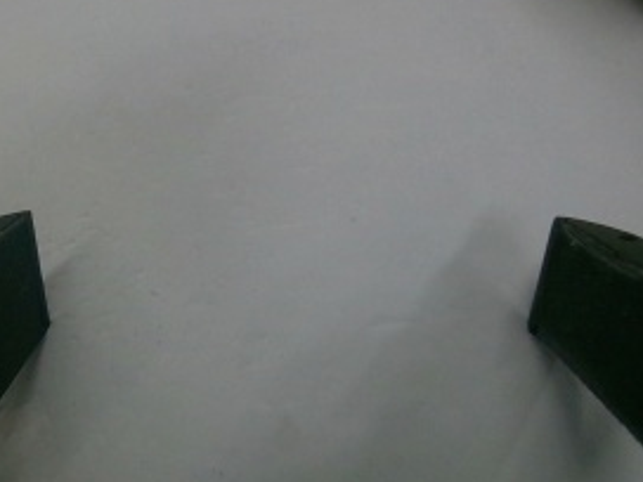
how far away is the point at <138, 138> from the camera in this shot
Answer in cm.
11.0 cm
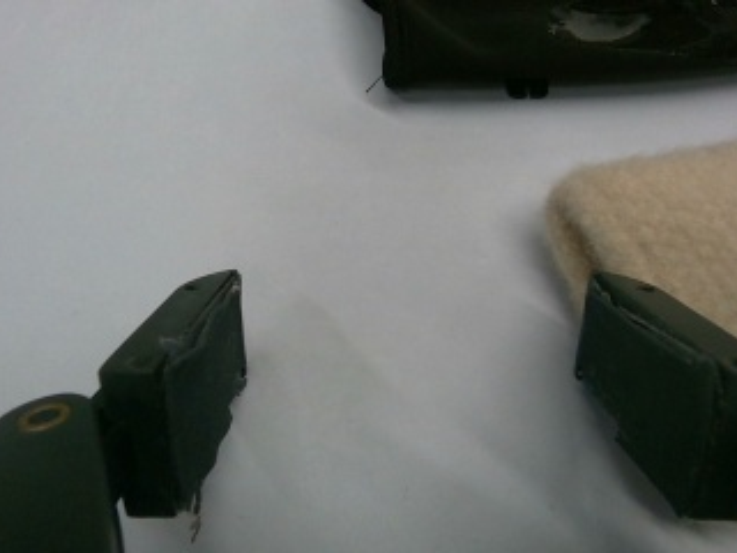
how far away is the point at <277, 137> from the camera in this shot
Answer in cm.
14.0 cm
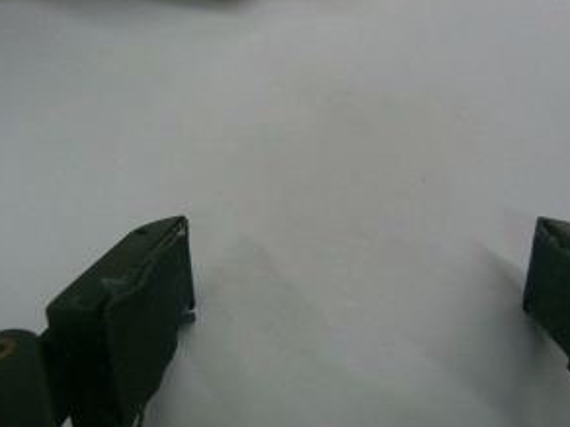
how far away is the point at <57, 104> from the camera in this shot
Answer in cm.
14.1 cm
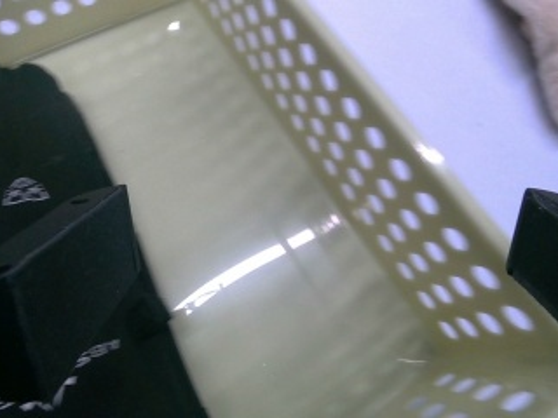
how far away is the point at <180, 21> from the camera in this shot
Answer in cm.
24.1 cm
